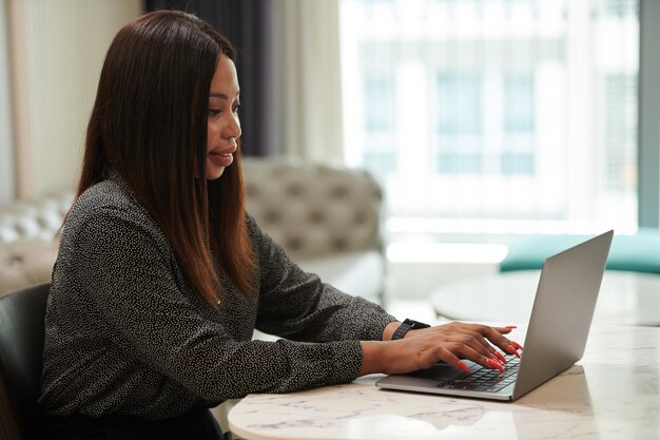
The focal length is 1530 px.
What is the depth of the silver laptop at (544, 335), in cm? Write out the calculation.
Opposite edges: (392, 389), (613, 231)
Physical size ~ 37.3 cm
Size in the image = sqrt((613 - 392)**2 + (389 - 231)**2) = 272 px
Depth = focal length * physical size / size in the image = 1530 * 37.3 / 272 = 209.8 cm
